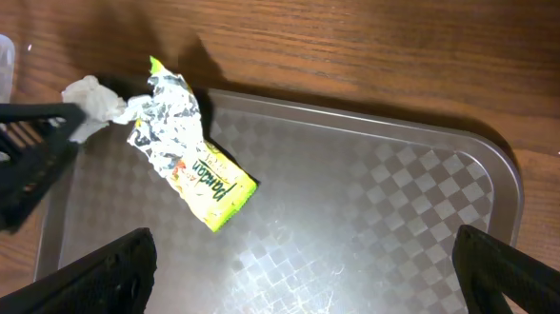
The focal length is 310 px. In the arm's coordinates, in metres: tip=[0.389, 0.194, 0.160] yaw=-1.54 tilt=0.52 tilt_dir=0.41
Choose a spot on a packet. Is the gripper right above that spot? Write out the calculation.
Packet: pixel (210, 177)
Spot straight below the gripper: (340, 193)
Offset right in the picture ~ -0.113 m
Offset up in the picture ~ 0.012 m
Picture right, in the arm's axes = (cos(yaw), sin(yaw)) = (cos(-1.54), sin(-1.54)) = (0.031, -1.000)
Picture up, in the arm's axes = (-sin(yaw), cos(yaw)) = (1.000, 0.031)
Move = offset right * picture right + offset up * picture up = -0.113 * (0.031, -1.000) + 0.012 * (1.000, 0.031) = (0.008, 0.113) m
Target = tip + move = (0.389, 0.194) + (0.008, 0.113) = (0.397, 0.307) m
Length of the move = sqrt(0.008**2 + 0.113**2) = 0.113 m
Lined up (within 0.02 m)? 0.113 >= 0.02, so no
